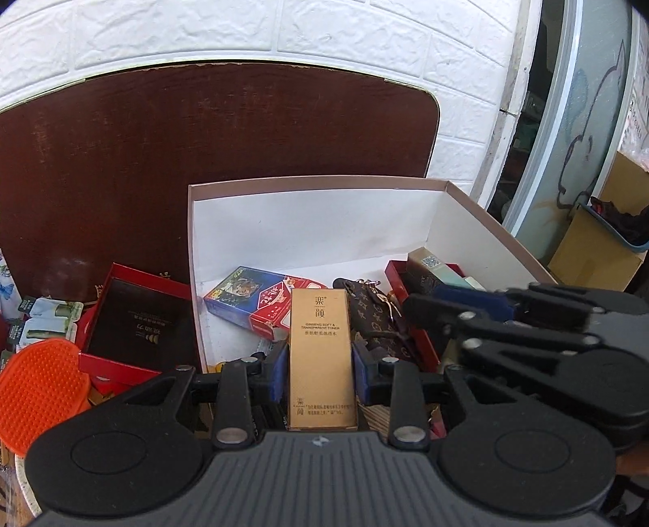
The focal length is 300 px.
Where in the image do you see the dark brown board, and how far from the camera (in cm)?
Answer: (203, 142), 22.5 cm
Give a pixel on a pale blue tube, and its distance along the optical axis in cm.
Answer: I don't see the pale blue tube anywhere in the frame.
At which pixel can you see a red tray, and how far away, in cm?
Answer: (425, 349), 25.0 cm
